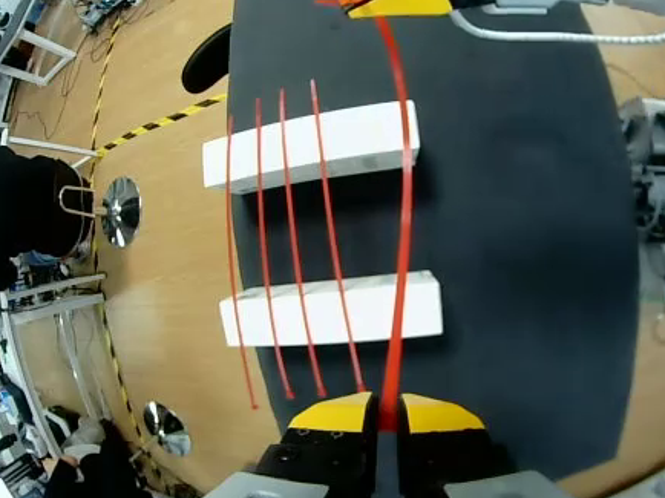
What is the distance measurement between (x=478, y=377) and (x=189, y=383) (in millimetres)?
1519

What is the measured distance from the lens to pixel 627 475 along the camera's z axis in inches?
38.46

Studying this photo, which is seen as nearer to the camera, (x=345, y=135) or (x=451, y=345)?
(x=345, y=135)

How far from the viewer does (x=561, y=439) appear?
0.419 metres

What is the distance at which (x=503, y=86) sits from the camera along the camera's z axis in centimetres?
41.9

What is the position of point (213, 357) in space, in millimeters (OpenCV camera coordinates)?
(-588, 510, 1434)

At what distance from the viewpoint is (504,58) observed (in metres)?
0.414

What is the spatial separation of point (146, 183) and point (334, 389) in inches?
58.99

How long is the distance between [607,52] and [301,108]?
1.603 meters

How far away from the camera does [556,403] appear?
1.382 feet

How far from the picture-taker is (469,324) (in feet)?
1.481

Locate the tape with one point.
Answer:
[406, 184]

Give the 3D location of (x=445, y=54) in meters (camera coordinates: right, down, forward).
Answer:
(0.168, -0.319, 0.435)

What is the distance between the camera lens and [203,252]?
4.621 feet

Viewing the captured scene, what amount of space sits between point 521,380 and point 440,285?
0.221m

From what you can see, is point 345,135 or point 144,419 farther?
point 144,419

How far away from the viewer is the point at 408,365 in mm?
475

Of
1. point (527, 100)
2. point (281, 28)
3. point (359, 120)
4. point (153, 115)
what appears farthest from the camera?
point (153, 115)
